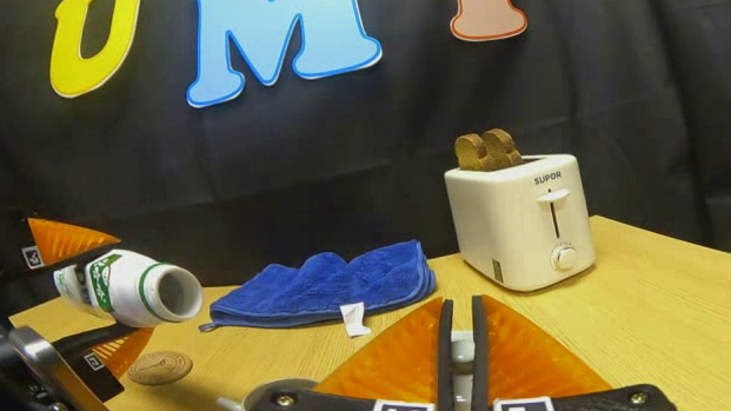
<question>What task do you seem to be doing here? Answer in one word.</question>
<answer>Pouring</answer>
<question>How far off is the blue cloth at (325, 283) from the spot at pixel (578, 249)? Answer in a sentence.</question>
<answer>The real-world distance between the spot at pixel (578, 249) and the blue cloth at (325, 283) is approximately 31.3cm.</answer>
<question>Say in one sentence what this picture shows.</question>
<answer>It shows two orange-fingered grippers at a wooden table with a white toaster, a blue cloth and a white container held on its side.</answer>
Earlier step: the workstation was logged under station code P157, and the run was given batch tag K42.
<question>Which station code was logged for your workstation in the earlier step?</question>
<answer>Station code P157</answer>
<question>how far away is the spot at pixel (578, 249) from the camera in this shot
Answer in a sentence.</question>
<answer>In this image, the depth of the spot at pixel (578, 249) is roughly 38.0cm.</answer>
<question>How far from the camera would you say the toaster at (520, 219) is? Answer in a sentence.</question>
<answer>The camera sees the toaster at (520, 219) at a depth of 37.9cm.</answer>
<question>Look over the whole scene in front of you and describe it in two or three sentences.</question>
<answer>A light wooden table stands in front of a dark curtain with colorful letters on it. On the table are a white toaster with two slices of bread sticking out, a folded blue cloth and a round brown coaster. Two grippers with orange fingers are in view, and the left one holds a white container with green markings.</answer>
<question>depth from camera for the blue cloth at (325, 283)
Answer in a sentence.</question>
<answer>From where the picture was taken, the blue cloth at (325, 283) is about 48.4cm away.</answer>
